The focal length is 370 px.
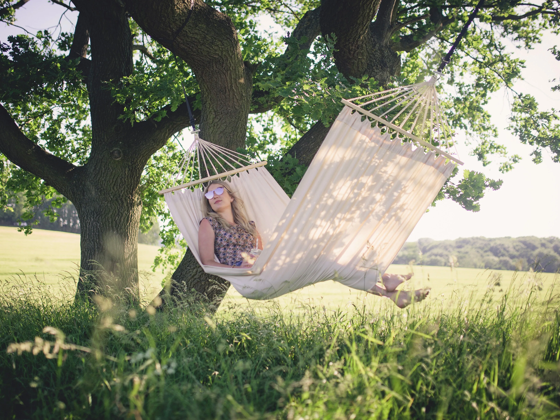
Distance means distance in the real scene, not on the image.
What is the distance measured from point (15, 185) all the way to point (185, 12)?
11.7 feet

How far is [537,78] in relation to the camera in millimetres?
4444

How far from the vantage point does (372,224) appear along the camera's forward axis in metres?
2.09

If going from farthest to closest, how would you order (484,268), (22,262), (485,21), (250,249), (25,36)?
(22,262) > (485,21) > (25,36) > (250,249) > (484,268)

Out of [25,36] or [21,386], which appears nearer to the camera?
[21,386]

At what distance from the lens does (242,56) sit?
3096 millimetres

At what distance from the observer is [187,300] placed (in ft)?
7.95

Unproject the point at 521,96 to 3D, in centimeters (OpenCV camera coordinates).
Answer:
(310, -145, 475)

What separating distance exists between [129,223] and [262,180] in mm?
1661

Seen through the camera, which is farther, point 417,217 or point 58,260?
point 58,260

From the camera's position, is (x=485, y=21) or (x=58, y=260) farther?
(x=58, y=260)

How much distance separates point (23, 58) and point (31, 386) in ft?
10.2

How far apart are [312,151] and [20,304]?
239 centimetres

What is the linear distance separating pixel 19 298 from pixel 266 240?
5.56ft

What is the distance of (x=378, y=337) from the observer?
71.0 inches

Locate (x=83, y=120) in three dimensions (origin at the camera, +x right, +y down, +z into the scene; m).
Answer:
(-2.93, -1.34, 5.57)

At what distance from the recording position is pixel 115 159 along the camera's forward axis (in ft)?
11.7

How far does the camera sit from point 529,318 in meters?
1.79

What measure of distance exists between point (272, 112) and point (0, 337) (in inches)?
201

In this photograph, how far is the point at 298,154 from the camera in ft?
10.7

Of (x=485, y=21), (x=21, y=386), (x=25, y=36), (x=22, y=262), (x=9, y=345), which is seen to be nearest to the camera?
(x=9, y=345)

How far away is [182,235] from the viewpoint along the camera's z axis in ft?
8.76

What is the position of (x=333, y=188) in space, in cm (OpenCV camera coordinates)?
(29, -12, 204)
